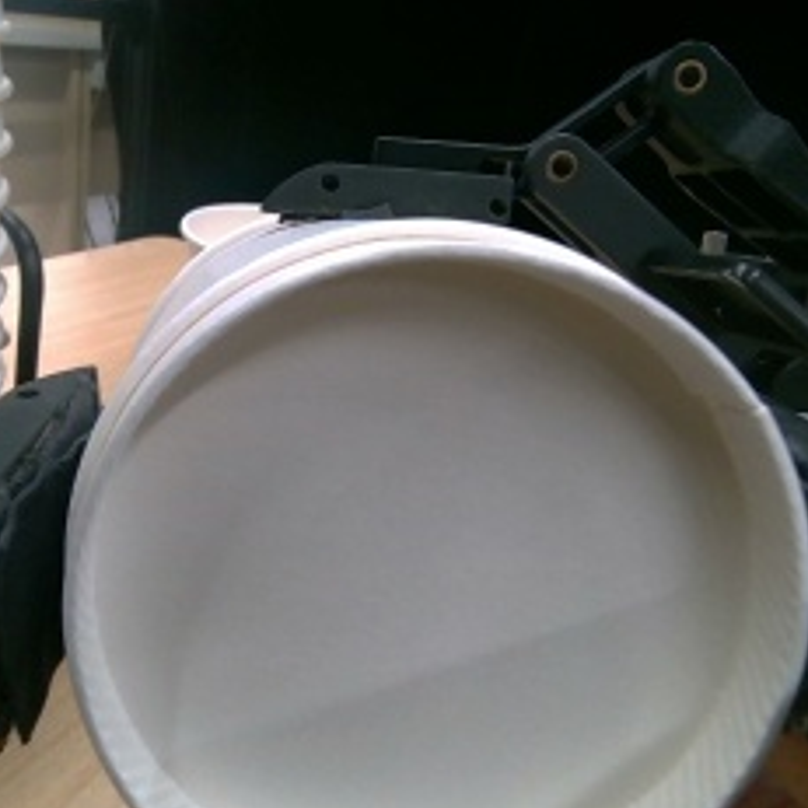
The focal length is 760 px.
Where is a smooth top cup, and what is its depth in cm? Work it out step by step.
Position in the image: (438, 571)
Endpoints: (71, 522), (802, 522)
Span in pixels = 802 - 71 = 731 px
Real span ~ 7.3 cm
Depth = focal length * real span / span in pixels = 760 * 7.3 / 731 = 7.6 cm
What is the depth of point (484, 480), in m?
0.080
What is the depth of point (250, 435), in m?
0.079
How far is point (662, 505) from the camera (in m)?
0.080
